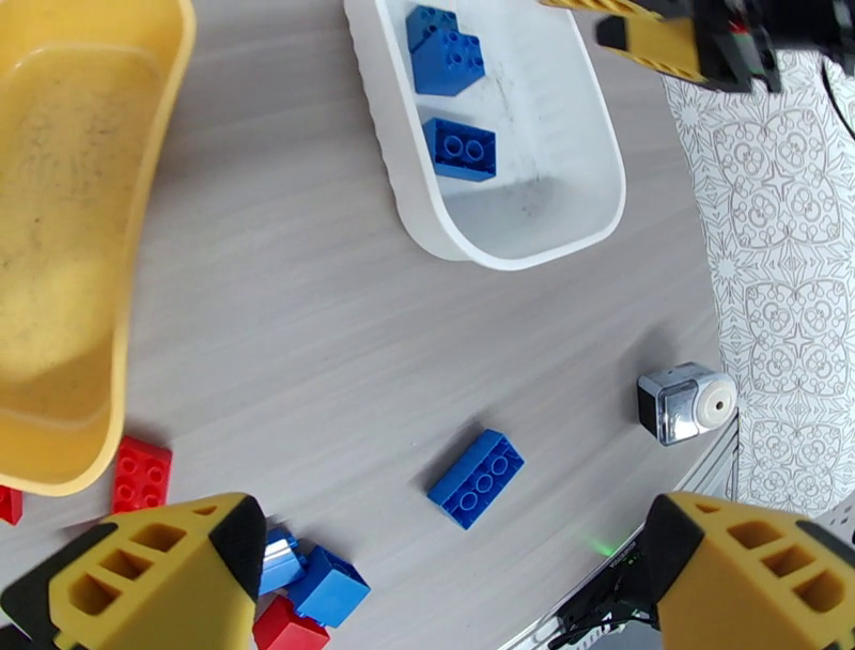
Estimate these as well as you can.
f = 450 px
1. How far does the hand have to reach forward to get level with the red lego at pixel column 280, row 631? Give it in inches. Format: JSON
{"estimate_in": 1.3}
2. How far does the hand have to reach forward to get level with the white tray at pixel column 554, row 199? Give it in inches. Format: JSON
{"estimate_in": 10.8}
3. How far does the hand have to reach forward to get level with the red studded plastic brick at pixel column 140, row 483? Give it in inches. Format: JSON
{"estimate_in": 2.3}
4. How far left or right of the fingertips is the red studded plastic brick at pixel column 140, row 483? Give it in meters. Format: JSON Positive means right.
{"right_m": -0.156}
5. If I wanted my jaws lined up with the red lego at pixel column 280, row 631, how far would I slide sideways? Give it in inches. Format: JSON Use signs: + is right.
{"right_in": -3.9}
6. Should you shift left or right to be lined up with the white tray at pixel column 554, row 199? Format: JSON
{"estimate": "right"}
